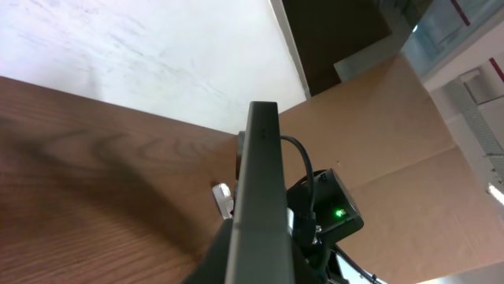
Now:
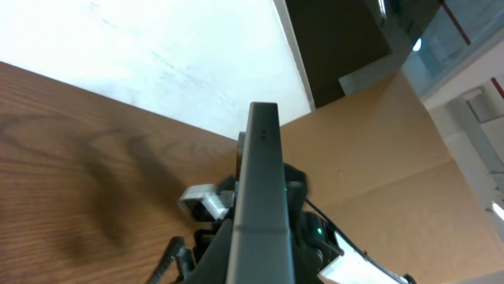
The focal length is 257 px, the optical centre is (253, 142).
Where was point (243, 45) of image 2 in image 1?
[224, 26]
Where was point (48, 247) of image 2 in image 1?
out of view
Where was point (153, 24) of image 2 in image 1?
out of view
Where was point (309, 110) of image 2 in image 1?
[304, 98]
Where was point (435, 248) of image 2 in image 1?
[438, 239]
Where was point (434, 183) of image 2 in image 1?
[437, 171]
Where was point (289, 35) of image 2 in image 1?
[278, 13]
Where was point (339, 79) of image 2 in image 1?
[335, 64]
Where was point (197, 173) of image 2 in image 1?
[183, 172]
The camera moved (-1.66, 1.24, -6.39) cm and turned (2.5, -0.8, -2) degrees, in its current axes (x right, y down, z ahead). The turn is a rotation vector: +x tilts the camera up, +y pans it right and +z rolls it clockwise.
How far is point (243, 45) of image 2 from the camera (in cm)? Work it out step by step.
Match in image 1: (224, 26)
Lens distortion: small
With the camera's turn undone = (224, 26) rotated by (-2.5, 0.8, 2) degrees = (232, 39)
Shift in x = 232 - 243 = -11 px
Pixels from centre = 232 - 253 = -21 px
Depth = (focal length × move right - pixels from centre × move ahead) / shift = (257 × (-1.66) - (-21) × (-6.39)) / (-11) = (-426.62 - 134.19) / (-11) = -560.81 / (-11) = 51.0 cm
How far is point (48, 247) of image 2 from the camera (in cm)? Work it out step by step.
Match in image 1: out of view, so can't triangulate
Depth ≈ 29.8 cm
